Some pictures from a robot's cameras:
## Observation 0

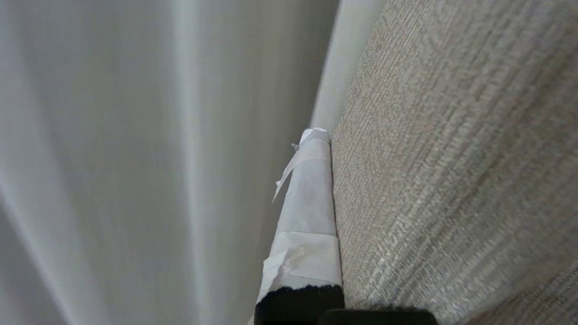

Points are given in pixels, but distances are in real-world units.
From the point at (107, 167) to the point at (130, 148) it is 3cm.
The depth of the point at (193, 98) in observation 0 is 28cm.
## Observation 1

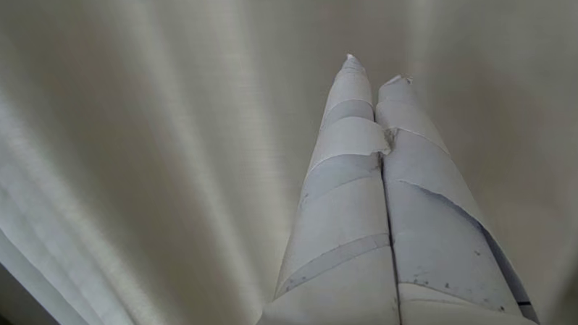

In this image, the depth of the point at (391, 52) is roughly 35cm.
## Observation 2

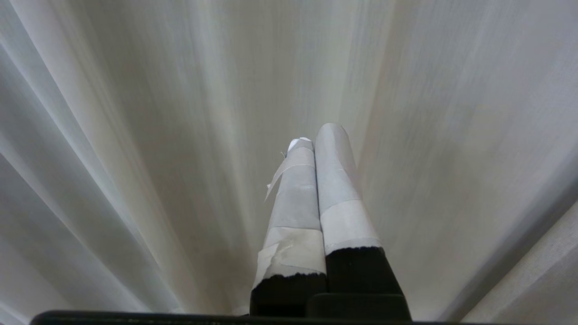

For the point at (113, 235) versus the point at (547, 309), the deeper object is the point at (113, 235).
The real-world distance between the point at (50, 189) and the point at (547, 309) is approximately 62cm.
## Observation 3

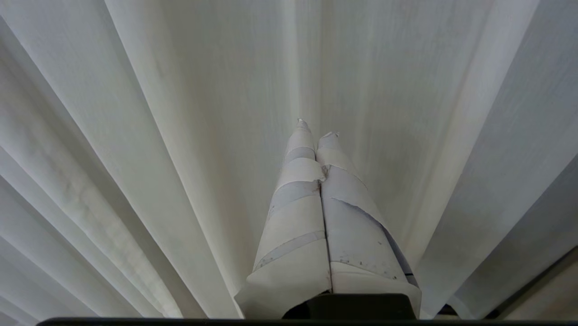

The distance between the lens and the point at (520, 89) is 28cm.
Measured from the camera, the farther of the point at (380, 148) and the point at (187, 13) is the point at (380, 148).
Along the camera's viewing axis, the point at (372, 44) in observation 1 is 35cm out.
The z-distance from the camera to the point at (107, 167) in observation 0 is 30cm.
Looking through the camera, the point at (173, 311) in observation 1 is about 63cm away.
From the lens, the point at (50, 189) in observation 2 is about 36cm away.
